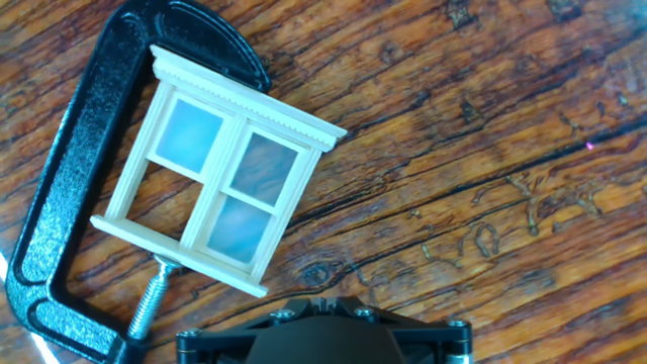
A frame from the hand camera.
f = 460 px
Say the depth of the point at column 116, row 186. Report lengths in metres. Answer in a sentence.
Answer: Relative to the camera, the point at column 116, row 186 sits at a depth of 0.362 meters.
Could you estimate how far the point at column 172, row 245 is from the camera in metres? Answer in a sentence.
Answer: The range from the camera to the point at column 172, row 245 is 0.368 meters.
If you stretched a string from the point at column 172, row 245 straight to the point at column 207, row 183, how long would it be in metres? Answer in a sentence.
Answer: A string stretched from the point at column 172, row 245 to the point at column 207, row 183 would measure 0.058 meters.
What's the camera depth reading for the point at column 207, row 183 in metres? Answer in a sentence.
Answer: The point at column 207, row 183 is at a depth of 0.362 meters.
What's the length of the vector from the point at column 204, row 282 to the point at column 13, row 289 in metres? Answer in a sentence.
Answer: The straight-line distance between the point at column 204, row 282 and the point at column 13, row 289 is 0.157 meters.
